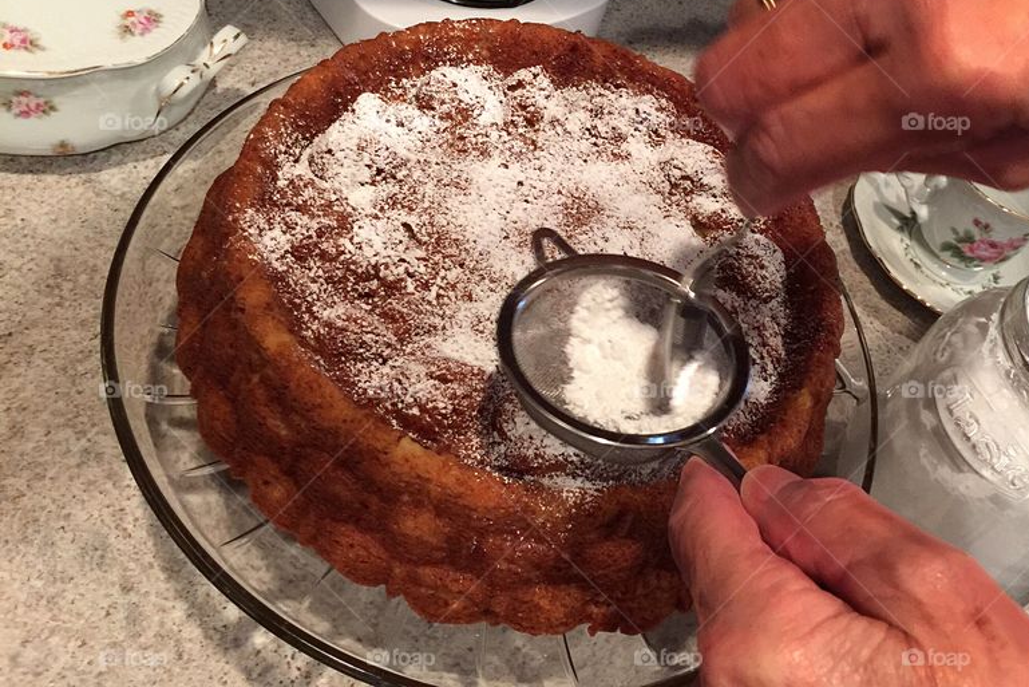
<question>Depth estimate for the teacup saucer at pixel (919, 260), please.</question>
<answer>approximately 76 centimeters</answer>
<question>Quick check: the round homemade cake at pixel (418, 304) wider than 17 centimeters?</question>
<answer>yes</answer>
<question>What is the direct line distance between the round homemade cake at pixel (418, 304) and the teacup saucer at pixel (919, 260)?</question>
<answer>approximately 29 centimeters</answer>
